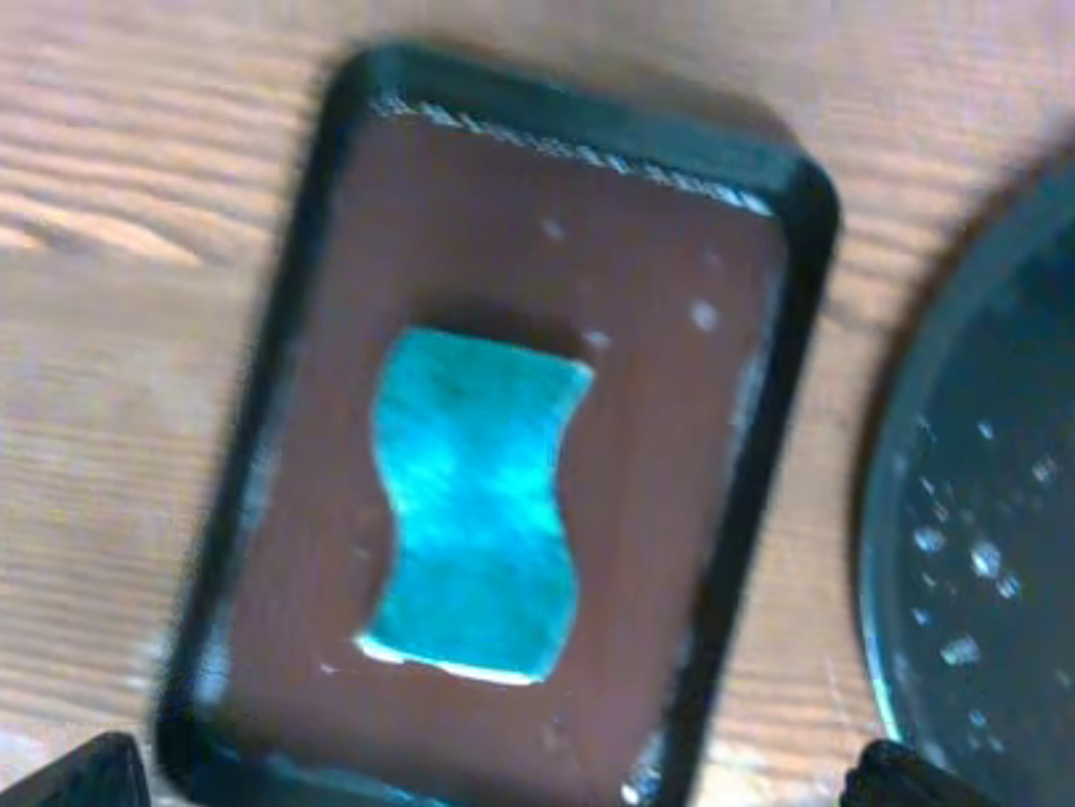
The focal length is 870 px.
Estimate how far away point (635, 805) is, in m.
0.329
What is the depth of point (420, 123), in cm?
32.5
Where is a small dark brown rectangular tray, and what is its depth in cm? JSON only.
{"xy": [720, 532], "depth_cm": 32.9}
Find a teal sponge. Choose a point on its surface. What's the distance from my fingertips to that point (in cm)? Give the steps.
Where the fingertips would meet: pixel (489, 785), depth: about 9.5 cm
Teal sponge: pixel (479, 505), depth: about 30.4 cm
Forward = object depth - fingertip depth = 30.4 - 9.5 = 20.9 cm
Right of the fingertips: about -0.6 cm
Down from the fingertips: about -2.5 cm
Total distance = sqrt(forward^2 + right^2 + down^2) = sqrt(20.9^2 + (-0.6)^2 + (-2.5)^2) = 21.1 cm
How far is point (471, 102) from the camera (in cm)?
31.8
